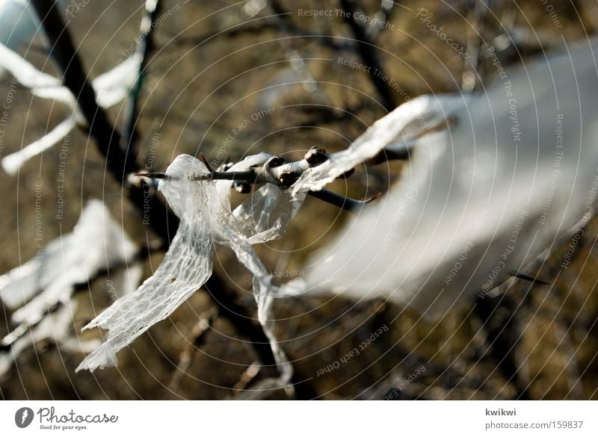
Quick one: depth of the tattered plastic ribbon at column 198, row 257? I need it in mm. Use a full sentence.
Answer:
The tattered plastic ribbon at column 198, row 257 has a depth from the camera of 333 mm.
